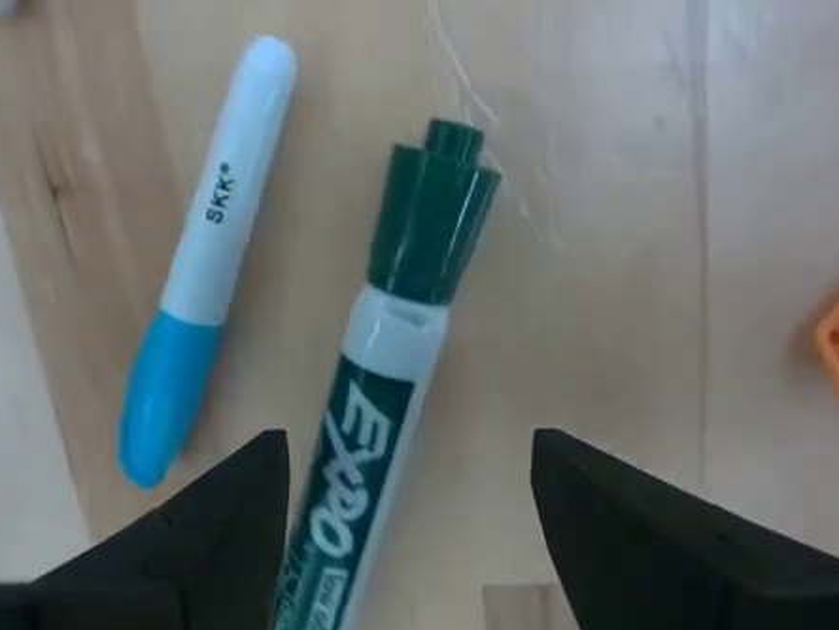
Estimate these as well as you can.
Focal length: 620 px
If someone slid the blue marker seen at (174, 360) over to the green-capped marker seen at (439, 190), would it travel up or down in the frame?
=> up
which way sideways does the blue marker seen at (174, 360) need to go in the picture to line up with the gripper?
=> right
Please say whether the green-capped marker seen at (439, 190) appears left or right of the blue marker seen at (174, 360) in the photo.
=> right
